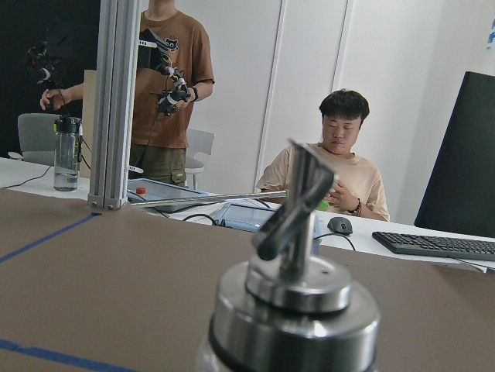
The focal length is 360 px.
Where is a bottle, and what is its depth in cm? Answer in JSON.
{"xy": [67, 143], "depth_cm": 111.8}
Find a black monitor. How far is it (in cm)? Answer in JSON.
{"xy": [458, 204], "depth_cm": 73.3}
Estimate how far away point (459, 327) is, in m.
0.44
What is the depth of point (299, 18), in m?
2.39
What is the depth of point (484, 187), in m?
0.72
